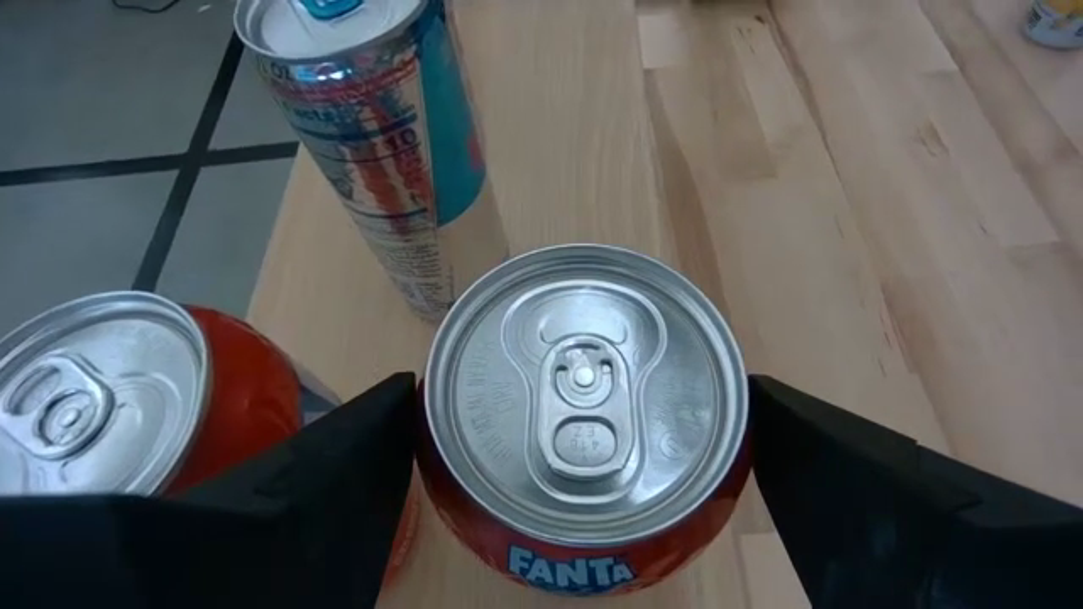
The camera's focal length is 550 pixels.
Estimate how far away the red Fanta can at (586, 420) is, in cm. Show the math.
True size ≈ 5.2 cm
Endpoints: (427, 420), (745, 420)
Size in the image = 745 − 427 = 318 px
Depth = focal length × true size / size in the image = 550 × 5.2 / 318 = 9.0 cm
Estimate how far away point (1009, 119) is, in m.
0.45
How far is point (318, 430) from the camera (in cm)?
7.6
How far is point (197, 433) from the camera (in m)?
0.10
